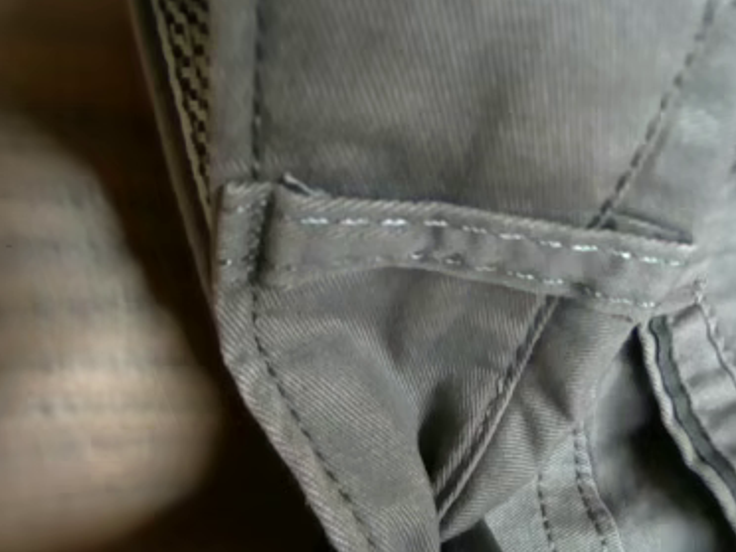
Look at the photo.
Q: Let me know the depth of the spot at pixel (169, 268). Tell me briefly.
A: Approximately 8.7 cm.
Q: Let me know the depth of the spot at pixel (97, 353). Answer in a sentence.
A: I'd estimate 8.1 cm.
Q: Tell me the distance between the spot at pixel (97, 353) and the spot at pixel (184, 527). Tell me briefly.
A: Looks like 2.6 cm.
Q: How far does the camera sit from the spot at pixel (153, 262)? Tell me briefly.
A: 8.5 cm from the camera.
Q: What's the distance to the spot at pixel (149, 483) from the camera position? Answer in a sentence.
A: It's roughly 8.4 cm from the lens.
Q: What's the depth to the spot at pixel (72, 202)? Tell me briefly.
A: Close to 7.9 cm.
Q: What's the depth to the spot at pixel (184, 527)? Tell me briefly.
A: Around 8.7 cm.
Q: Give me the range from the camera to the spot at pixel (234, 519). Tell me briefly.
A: 9.0 cm.
